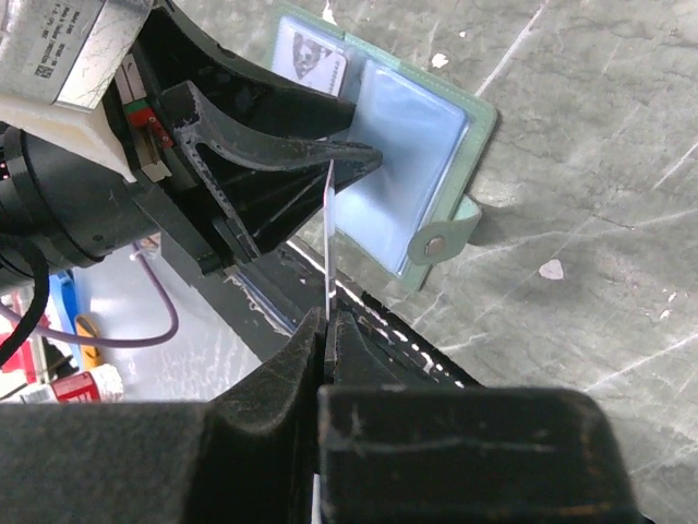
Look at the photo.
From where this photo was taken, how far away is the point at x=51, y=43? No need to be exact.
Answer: ~11 cm
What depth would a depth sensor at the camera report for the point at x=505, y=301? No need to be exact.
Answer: ~22 cm
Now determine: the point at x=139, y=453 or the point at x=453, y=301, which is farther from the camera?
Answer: the point at x=453, y=301
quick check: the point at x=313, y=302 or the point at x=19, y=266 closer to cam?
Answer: the point at x=19, y=266
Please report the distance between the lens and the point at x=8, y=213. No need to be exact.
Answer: ~17 cm
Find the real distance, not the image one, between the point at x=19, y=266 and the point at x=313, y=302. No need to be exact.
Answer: ~18 cm
